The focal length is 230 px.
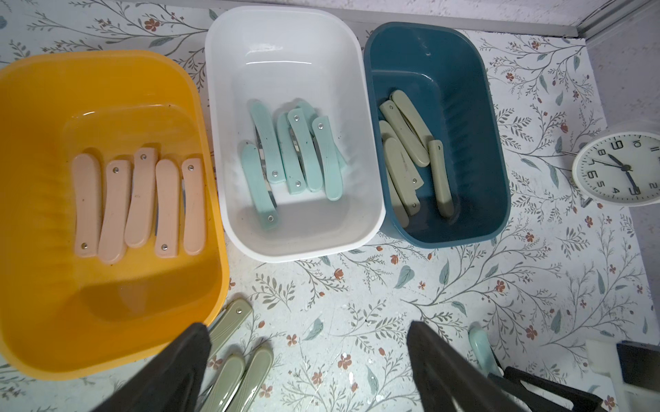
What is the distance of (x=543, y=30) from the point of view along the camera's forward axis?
41.4 cm

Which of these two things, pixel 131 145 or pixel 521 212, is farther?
pixel 521 212

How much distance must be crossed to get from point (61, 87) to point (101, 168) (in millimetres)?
75

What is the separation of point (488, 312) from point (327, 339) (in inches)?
8.71

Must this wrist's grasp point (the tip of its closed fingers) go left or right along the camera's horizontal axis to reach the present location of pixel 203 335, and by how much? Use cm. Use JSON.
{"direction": "left", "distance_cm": 4.3}

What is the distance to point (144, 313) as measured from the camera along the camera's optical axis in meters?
0.236

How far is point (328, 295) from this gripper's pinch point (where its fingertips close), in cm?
18.5

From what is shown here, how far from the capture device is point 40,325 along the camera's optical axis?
196 mm

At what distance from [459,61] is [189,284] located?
1.351ft

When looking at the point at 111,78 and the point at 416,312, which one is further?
the point at 416,312

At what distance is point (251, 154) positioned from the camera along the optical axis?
268mm

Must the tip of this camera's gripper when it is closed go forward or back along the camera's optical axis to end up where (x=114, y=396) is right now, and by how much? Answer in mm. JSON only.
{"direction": "back", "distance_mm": 34}

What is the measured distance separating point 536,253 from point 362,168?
0.293 metres

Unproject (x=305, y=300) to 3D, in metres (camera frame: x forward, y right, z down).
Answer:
(0.268, -0.010, 0.104)

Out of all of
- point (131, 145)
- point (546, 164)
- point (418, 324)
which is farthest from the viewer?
point (546, 164)

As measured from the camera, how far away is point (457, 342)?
29.3cm

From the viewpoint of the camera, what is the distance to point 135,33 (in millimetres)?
274

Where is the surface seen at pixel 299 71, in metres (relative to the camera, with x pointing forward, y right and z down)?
(0.292, -0.019, -0.157)

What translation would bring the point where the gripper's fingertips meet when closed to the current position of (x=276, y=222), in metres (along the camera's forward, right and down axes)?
(0.170, -0.044, -0.031)

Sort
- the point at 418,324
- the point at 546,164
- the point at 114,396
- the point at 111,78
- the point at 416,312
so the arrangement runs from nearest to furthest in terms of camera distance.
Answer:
1. the point at 114,396
2. the point at 418,324
3. the point at 111,78
4. the point at 416,312
5. the point at 546,164

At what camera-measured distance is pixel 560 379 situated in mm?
313

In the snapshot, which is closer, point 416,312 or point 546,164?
point 416,312

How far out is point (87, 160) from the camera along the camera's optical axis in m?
0.238

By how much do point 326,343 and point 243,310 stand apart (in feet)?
0.332

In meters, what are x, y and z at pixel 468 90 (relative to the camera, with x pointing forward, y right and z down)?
(0.297, 0.200, -0.138)

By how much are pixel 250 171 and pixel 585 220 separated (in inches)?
19.84

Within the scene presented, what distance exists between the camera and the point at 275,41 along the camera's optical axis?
0.866 feet
